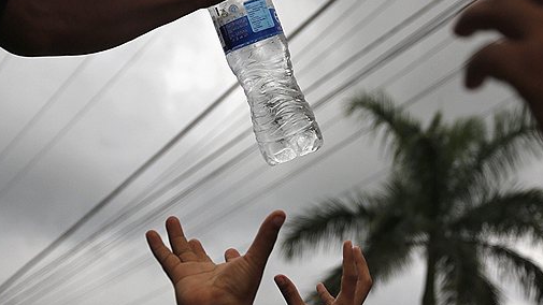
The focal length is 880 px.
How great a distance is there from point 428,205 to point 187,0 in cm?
1574

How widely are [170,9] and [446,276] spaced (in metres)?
16.0

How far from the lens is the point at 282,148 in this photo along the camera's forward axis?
4853 mm

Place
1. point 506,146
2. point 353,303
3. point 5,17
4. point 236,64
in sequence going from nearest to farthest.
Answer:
1. point 5,17
2. point 353,303
3. point 236,64
4. point 506,146

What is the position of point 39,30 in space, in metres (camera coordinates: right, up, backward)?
(-0.48, 0.25, -1.80)

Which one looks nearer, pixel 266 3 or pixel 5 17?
pixel 5 17

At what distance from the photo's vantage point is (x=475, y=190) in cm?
1745

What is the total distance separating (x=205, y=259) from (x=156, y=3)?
0.60 m

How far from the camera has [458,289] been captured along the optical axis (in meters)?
17.2

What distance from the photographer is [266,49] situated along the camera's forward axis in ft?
19.5

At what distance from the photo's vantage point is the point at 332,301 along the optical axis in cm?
245

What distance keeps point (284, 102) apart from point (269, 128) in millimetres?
481

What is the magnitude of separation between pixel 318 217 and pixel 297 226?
0.49 metres

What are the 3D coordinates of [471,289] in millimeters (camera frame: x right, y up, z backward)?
(3825, -2621, -17123)

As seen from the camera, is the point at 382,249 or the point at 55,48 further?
the point at 382,249

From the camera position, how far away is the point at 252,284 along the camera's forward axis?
5.97ft

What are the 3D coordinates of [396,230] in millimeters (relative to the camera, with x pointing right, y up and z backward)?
(2420, -1512, -17275)

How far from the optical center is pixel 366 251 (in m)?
17.0

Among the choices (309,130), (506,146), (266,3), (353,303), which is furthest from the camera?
(506,146)

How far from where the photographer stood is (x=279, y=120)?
5.71m

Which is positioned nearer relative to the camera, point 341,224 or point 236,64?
point 236,64

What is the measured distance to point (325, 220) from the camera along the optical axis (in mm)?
17526

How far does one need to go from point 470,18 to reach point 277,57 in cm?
489
